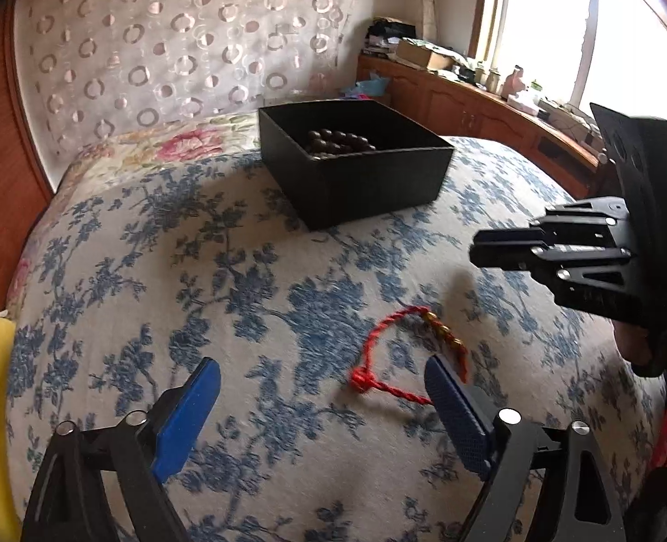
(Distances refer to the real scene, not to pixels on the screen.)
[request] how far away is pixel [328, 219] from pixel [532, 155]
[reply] 132.3 centimeters
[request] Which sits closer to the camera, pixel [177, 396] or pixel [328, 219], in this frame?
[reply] pixel [177, 396]
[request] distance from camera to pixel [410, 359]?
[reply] 14.1 centimeters
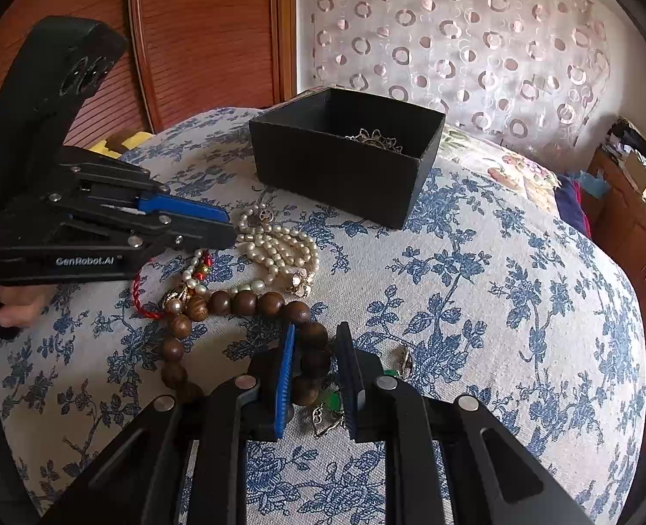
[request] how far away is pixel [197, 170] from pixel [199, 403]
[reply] 23.2 centimeters
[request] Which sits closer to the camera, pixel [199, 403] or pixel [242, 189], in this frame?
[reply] pixel [199, 403]
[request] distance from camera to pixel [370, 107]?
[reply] 23.5 centimeters
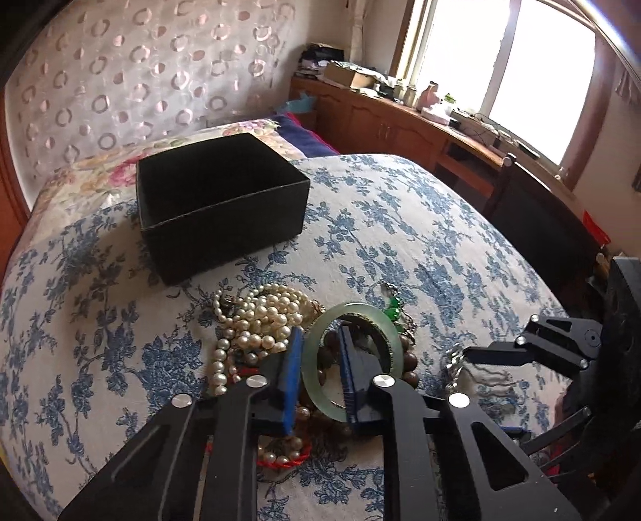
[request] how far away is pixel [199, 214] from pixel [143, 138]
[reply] 199.5 centimeters
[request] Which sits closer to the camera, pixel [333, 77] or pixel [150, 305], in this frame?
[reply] pixel [150, 305]
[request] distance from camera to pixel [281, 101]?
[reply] 177.5 centimeters
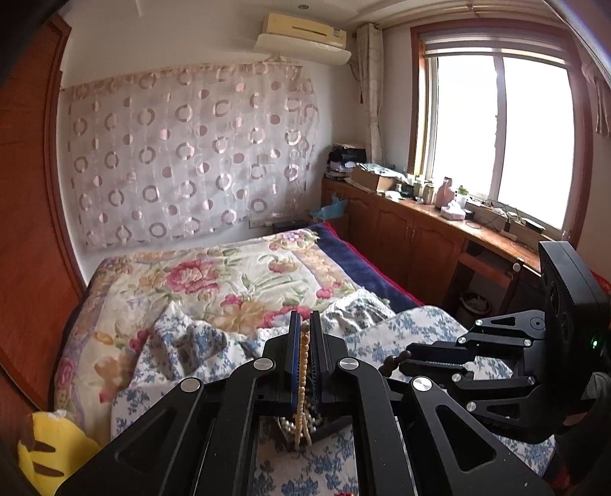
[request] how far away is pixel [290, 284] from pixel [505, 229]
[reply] 140.2 centimeters
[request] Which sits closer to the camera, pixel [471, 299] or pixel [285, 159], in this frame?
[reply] pixel [471, 299]
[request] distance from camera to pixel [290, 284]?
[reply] 103.7 centimeters
